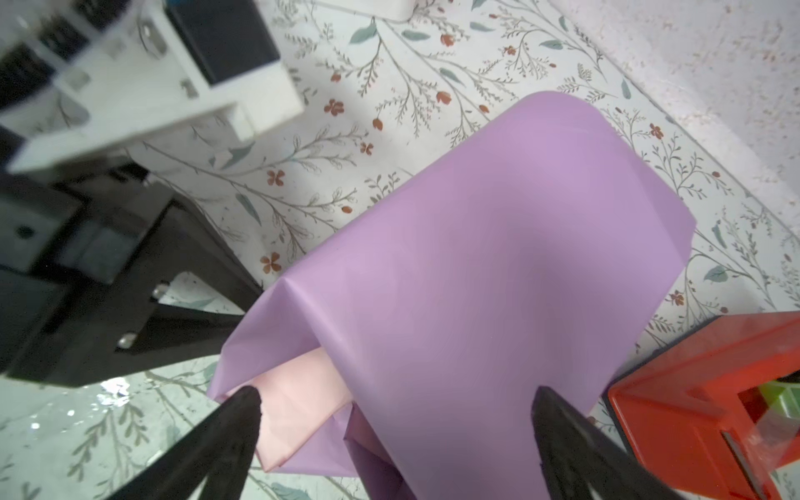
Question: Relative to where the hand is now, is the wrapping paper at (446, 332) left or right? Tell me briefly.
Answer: I'm going with right.

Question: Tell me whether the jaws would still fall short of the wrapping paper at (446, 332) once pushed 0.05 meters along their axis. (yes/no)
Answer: No

